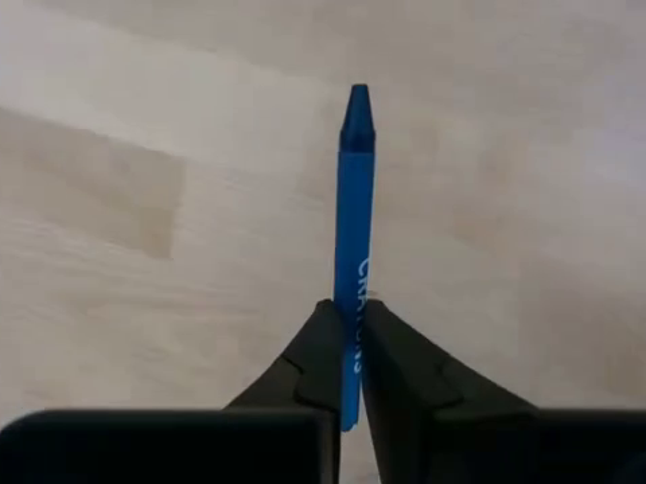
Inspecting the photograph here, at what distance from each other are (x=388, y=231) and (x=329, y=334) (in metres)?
0.112

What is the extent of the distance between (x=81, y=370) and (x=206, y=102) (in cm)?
14.8

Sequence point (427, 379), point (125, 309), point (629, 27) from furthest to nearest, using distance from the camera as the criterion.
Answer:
point (125, 309), point (629, 27), point (427, 379)

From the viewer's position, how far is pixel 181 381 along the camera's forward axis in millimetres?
210

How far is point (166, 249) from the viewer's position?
0.656 ft

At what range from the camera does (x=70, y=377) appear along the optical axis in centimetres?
21.5

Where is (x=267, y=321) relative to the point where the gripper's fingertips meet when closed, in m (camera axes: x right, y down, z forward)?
(-0.032, 0.018, 0.092)

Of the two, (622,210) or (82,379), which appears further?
(82,379)

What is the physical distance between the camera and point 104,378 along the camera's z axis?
214 mm

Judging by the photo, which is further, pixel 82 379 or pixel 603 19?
pixel 82 379

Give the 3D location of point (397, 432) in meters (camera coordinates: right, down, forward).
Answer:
(0.012, 0.031, 0.071)

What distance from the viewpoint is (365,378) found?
0.297 feet

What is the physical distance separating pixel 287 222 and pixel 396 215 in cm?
4.8

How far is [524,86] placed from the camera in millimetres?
176

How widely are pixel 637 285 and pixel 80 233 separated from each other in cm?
24.9

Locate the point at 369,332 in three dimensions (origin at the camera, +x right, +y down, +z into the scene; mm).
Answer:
(9, 18, 87)

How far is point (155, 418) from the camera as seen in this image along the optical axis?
0.111ft

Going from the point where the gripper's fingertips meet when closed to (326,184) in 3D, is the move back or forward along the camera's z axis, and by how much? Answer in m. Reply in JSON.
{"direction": "forward", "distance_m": 0.079}

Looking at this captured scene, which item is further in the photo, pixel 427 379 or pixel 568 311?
pixel 568 311

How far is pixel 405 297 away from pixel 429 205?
0.138 feet

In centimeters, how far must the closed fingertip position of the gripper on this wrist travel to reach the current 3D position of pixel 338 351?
3.4

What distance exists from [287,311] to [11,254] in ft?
0.461

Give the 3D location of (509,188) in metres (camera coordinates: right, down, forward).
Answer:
(0.077, -0.022, 0.183)

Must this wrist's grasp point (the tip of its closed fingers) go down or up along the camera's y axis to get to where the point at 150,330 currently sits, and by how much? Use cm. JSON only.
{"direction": "down", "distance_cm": 2.4}

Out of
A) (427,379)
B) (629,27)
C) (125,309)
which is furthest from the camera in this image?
(125,309)

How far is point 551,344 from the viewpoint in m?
0.192

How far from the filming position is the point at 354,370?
99 millimetres
